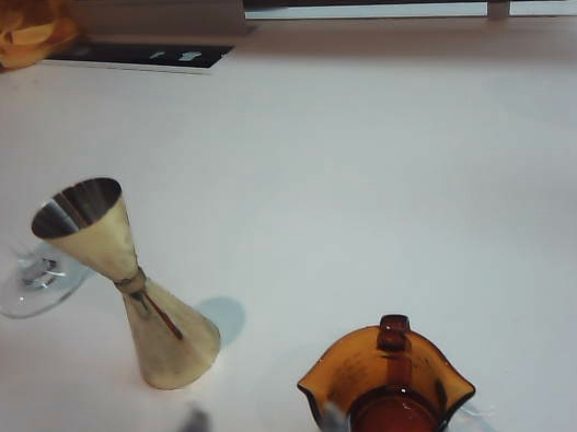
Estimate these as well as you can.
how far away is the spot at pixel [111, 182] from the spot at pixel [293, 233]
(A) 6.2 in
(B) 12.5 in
(A)
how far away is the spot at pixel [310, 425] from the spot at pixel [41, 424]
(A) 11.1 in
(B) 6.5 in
(B)
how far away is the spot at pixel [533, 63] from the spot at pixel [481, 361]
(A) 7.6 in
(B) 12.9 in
(B)
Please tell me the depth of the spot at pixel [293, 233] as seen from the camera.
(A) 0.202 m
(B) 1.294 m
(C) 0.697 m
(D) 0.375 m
(D)
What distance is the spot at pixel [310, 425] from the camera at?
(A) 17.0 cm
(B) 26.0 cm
(B)
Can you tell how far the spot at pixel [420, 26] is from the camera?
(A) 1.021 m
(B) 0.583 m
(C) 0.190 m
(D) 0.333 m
(B)
